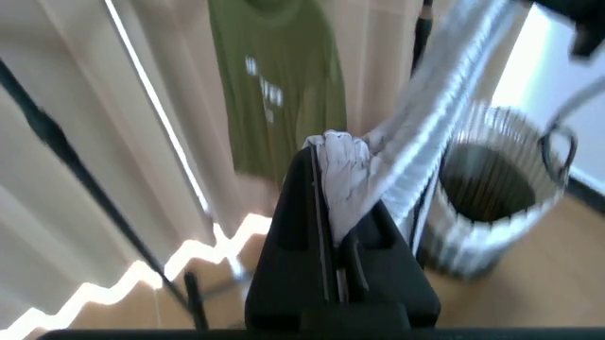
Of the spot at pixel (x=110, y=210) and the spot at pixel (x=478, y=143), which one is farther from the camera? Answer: spot at pixel (x=478, y=143)
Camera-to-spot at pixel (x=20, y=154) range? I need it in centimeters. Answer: 67.0
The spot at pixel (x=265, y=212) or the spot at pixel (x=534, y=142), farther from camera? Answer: spot at pixel (x=265, y=212)
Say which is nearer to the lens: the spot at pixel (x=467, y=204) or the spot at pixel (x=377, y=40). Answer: spot at pixel (x=377, y=40)
